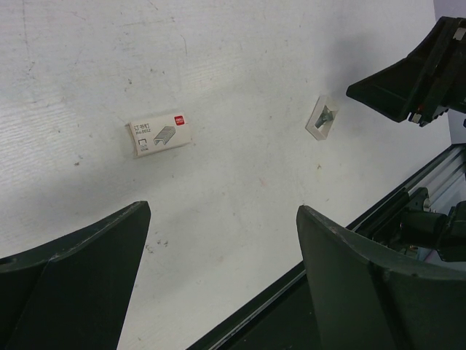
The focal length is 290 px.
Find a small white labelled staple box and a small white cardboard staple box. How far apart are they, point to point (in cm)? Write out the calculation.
Small white labelled staple box: at (156, 134), depth ≈ 25.2 cm
Small white cardboard staple box: at (325, 103), depth ≈ 39.4 cm
Gap in the image plane ≈ 20.7 cm
Depth gap = 39.4 − 25.2 = 14.2 cm
Distance = √(gap in the image plane² + depth gap²) = √(20.7² + 14.2²) = 25.1 cm
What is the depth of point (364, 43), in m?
0.437
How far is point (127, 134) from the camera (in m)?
0.255
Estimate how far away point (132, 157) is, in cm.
25.8
